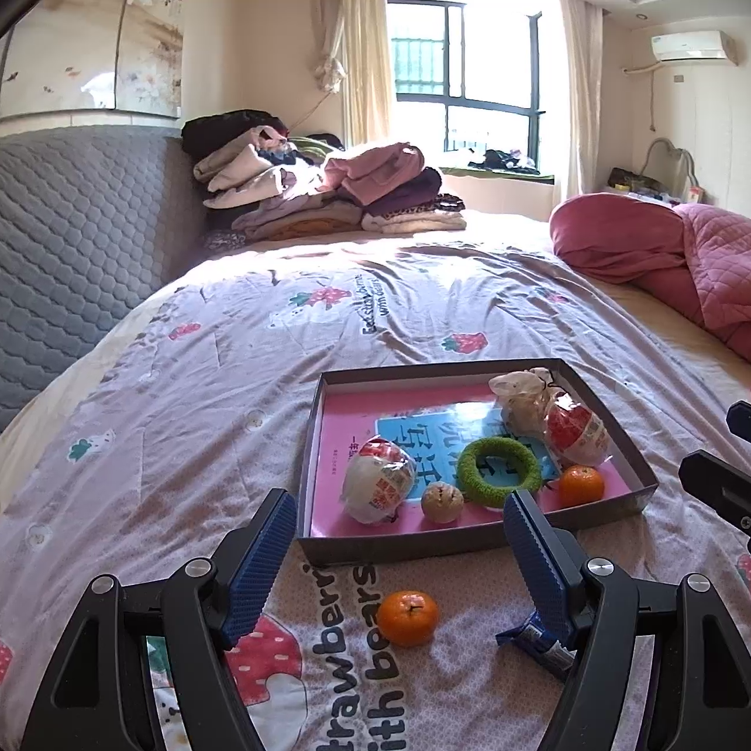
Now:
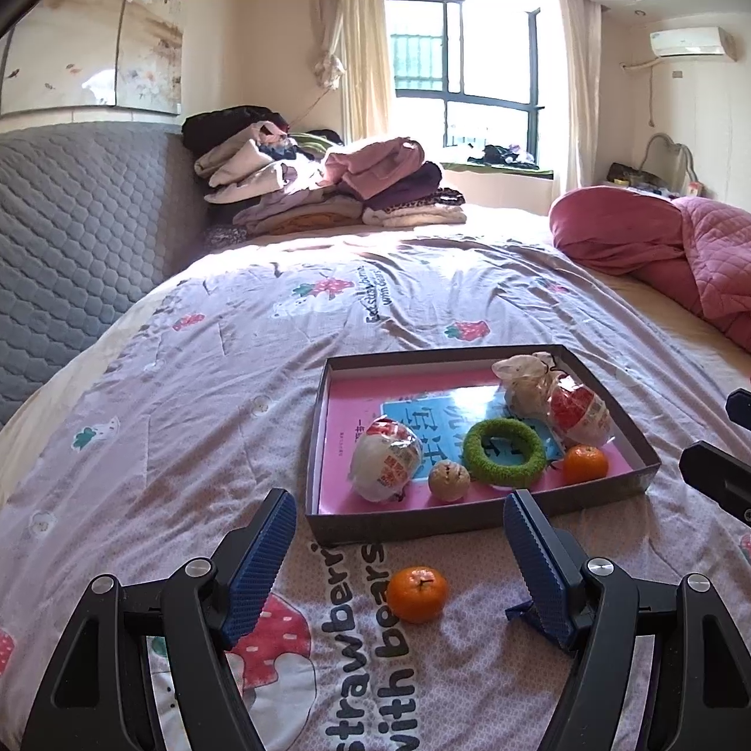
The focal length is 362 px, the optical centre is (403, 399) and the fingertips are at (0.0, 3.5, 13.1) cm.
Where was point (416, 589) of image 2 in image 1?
[406, 614]
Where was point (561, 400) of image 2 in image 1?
[558, 419]
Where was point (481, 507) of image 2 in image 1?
[473, 530]
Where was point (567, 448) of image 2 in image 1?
[563, 467]
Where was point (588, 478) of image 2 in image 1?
[583, 501]
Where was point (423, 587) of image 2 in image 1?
[413, 612]
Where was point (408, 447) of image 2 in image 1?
[400, 470]
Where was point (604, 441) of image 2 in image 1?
[601, 461]
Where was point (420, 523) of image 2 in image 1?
[412, 546]
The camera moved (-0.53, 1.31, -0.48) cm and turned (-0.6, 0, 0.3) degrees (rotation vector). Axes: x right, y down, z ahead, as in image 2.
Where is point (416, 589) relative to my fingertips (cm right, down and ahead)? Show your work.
In image 1: (406, 614)
Lens distortion: too large to triangulate
Estimated depth ≈ 19.7 cm
Right of the camera ≈ 0.8 cm
Down from the camera ≈ 11.5 cm
From the fingertips = (right, down, depth) - fingertips = (0.8, 11.5, 19.7) - (0.0, 3.5, 13.1) = (0.8, 8.0, 6.6) cm
Would closing now pinch that exact spot? no
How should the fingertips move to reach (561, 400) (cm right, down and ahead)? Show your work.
In image 1: (558, 419)
Lens distortion: too large to triangulate
Estimated depth ≈ 30.4 cm
Right of the camera ≈ 14.2 cm
Down from the camera ≈ 0.1 cm
From the fingertips = (right, down, depth) - fingertips = (14.2, 0.1, 30.4) - (0.0, 3.5, 13.1) = (14.2, -3.4, 17.3) cm
Would closing now pinch that exact spot? no
